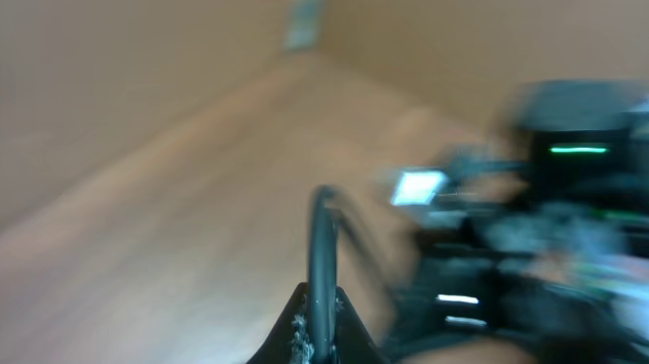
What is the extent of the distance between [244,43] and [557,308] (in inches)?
28.06

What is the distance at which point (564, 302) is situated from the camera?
20.2 centimetres

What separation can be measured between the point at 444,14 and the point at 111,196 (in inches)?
31.98

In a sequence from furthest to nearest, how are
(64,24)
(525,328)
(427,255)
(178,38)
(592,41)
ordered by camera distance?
(592,41) > (178,38) > (64,24) > (427,255) > (525,328)

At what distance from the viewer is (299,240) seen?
21.52 inches

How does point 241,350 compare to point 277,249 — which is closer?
point 241,350

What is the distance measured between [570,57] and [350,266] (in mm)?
673

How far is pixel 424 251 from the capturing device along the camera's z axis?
0.818ft

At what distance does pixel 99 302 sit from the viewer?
42.8 cm

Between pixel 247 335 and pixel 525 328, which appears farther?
pixel 247 335

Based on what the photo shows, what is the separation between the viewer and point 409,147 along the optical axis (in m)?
0.771

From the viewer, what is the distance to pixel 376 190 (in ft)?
2.161

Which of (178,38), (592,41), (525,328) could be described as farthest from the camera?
(592,41)

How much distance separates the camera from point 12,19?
363 millimetres

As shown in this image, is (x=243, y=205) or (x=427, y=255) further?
(x=243, y=205)

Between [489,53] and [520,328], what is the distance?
0.770 meters

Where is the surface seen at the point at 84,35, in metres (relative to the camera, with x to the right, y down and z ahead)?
(-0.312, -0.191, 0.432)

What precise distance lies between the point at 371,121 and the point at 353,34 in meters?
0.311

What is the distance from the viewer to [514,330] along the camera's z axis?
209 millimetres

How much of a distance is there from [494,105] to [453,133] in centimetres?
14.0

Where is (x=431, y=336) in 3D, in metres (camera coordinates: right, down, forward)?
(0.070, 0.101, 0.216)

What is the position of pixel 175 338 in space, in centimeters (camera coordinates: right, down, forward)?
(-18.8, 19.8, 41.7)

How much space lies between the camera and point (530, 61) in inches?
30.21
